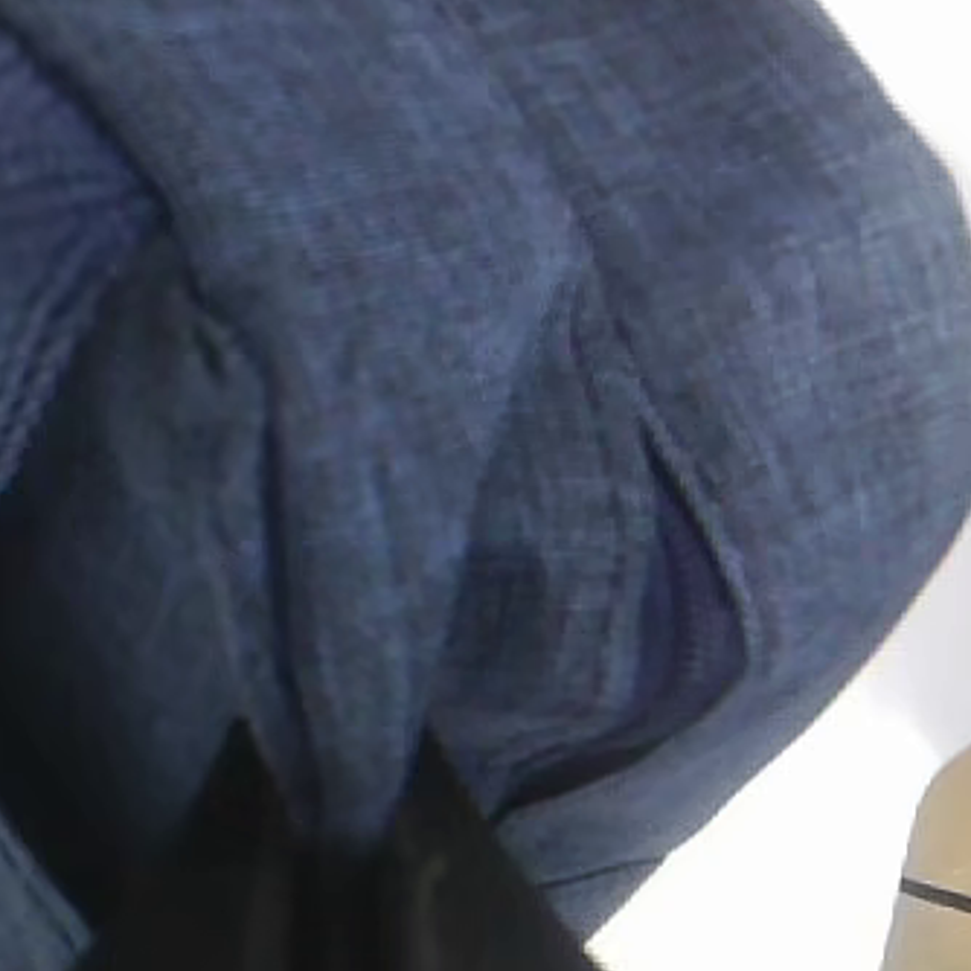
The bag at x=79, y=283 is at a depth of 4 inches.
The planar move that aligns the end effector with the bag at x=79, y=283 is 1 inch to the left and 2 inches up.
